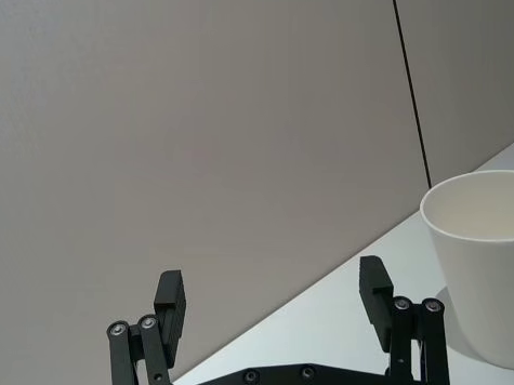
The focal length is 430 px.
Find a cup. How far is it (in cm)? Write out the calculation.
Location: (499, 223)
Edge pixels: (484, 358), (500, 171)
Span in the image = √((500 − 484)² + (358 − 171)²) = 188 px
Actual span ≈ 13.1 cm
Depth = focal length × actual span ÷ span in the image = 430 × 13.1 ÷ 188 = 30.0 cm
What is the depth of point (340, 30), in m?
0.42
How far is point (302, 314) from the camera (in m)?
0.40
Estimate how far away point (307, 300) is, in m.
0.42
